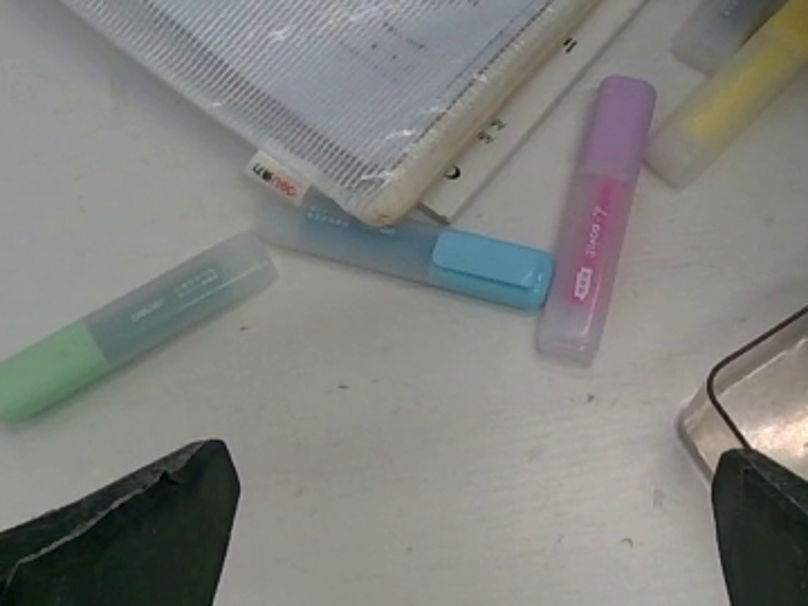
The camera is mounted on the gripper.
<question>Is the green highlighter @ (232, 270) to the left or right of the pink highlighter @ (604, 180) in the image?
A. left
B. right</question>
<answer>A</answer>
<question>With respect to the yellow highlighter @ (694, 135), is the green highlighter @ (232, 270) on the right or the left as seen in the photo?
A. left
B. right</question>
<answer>A</answer>
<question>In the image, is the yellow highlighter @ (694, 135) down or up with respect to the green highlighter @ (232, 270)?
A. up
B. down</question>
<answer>A</answer>
